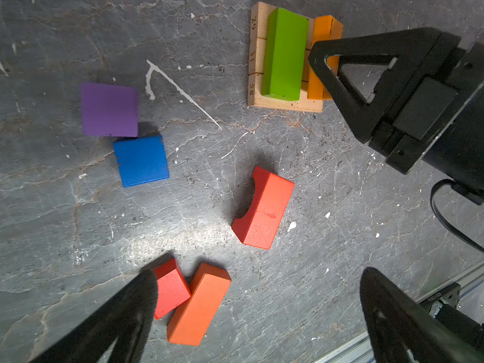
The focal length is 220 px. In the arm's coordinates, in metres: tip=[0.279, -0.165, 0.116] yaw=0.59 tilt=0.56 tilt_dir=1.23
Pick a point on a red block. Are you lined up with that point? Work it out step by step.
Red block: pixel (254, 228)
Where the gripper would land: (201, 206)
Gap right in the picture ≈ 0.037 m
Gap up in the picture ≈ -0.015 m
Picture right, in the arm's axes = (cos(yaw), sin(yaw)) = (cos(0.59), sin(0.59)) = (0.831, 0.556)
Picture up, in the arm's axes = (-sin(yaw), cos(yaw)) = (-0.556, 0.831)
Move = gap right * picture right + gap up * picture up = 0.037 * (0.831, 0.556) + (-0.015) * (-0.556, 0.831) = (0.039, 0.008) m
Goal = tip + move = (0.279, -0.165) + (0.039, 0.008) = (0.318, -0.157) m
Length of the move = sqrt(0.039^2 + 0.008^2) = 0.040 m
Lined up (within 0.02 m)? 0.040 >= 0.02, so no
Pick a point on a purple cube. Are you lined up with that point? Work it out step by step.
Purple cube: pixel (109, 103)
Where the gripper would land: (201, 206)
Gap right in the picture ≈ -0.059 m
Gap up in the picture ≈ 0.078 m
Picture right, in the arm's axes = (cos(yaw), sin(yaw)) = (cos(0.59), sin(0.59)) = (0.831, 0.556)
Picture up, in the arm's axes = (-sin(yaw), cos(yaw)) = (-0.556, 0.831)
Move = gap right * picture right + gap up * picture up = -0.059 * (0.831, 0.556) + 0.078 * (-0.556, 0.831) = (-0.092, 0.032) m
Goal = tip + move = (0.279, -0.165) + (-0.092, 0.032) = (0.187, -0.133) m
Length of the move = sqrt((-0.092)^2 + 0.032^2) = 0.097 m
Lined up (within 0.02 m)? 0.097 >= 0.02, so no
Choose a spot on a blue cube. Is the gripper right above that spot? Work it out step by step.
Blue cube: pixel (141, 153)
Where the gripper would land: (201, 206)
Gap right in the picture ≈ -0.043 m
Gap up in the picture ≈ 0.048 m
Picture right, in the arm's axes = (cos(yaw), sin(yaw)) = (cos(0.59), sin(0.59)) = (0.831, 0.556)
Picture up, in the arm's axes = (-sin(yaw), cos(yaw)) = (-0.556, 0.831)
Move = gap right * picture right + gap up * picture up = -0.043 * (0.831, 0.556) + 0.048 * (-0.556, 0.831) = (-0.062, 0.016) m
Goal = tip + move = (0.279, -0.165) + (-0.062, 0.016) = (0.217, -0.149) m
Length of the move = sqrt((-0.062)^2 + 0.016^2) = 0.064 m
Lined up (within 0.02 m)? 0.064 >= 0.02, so no
